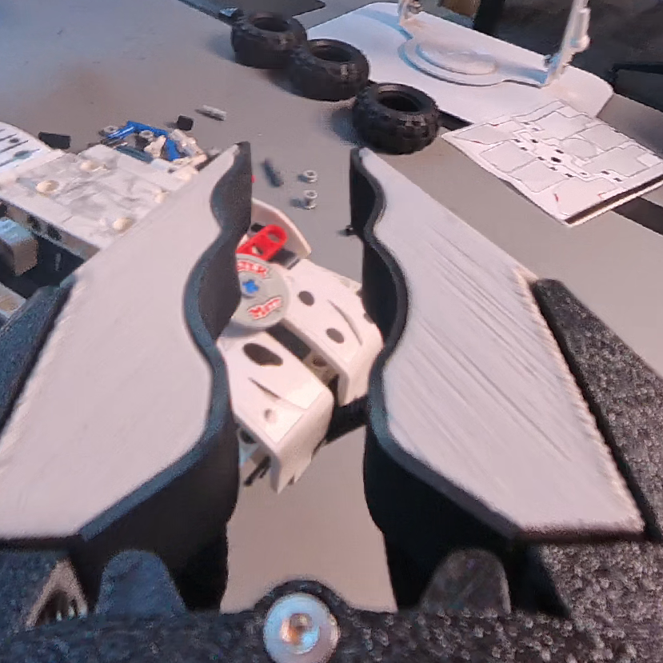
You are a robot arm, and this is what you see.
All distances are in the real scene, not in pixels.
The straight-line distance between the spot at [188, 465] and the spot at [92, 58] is 42.0 cm.
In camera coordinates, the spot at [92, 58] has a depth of 40.9 cm.
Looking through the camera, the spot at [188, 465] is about 7.2 cm away.
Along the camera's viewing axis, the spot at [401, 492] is 7.6 cm out.
